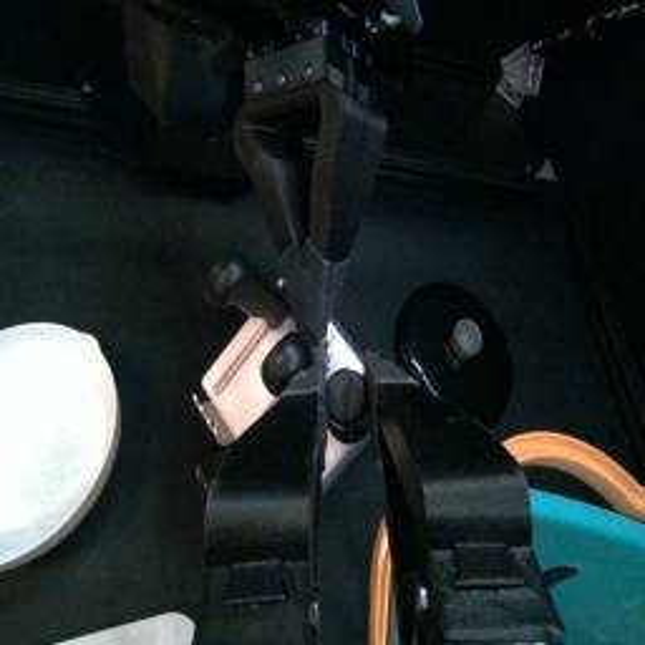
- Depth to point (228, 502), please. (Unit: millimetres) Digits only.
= 74
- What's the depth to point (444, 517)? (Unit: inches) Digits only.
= 2.8
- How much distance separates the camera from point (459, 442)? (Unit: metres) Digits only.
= 0.083
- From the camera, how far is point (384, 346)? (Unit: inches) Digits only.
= 16.3
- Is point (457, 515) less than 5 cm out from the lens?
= no
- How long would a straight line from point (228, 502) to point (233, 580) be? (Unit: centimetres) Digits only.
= 1.0
